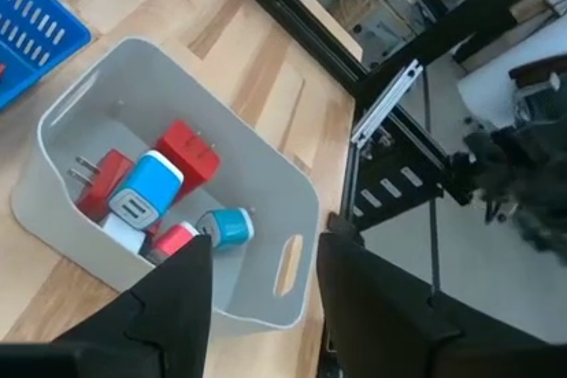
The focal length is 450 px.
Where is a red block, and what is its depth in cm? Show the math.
Pixel: (182, 148)
Edges: (166, 132), (200, 183)
Size in the image = sqrt((200 - 166)**2 + (183 - 132)**2) = 61 px
Physical size ~ 4.5 cm
Depth = focal length * physical size / size in the image = 450 * 4.5 / 61 = 33.2 cm
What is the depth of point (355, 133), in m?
0.64
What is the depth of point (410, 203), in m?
0.80
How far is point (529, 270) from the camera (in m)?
3.46
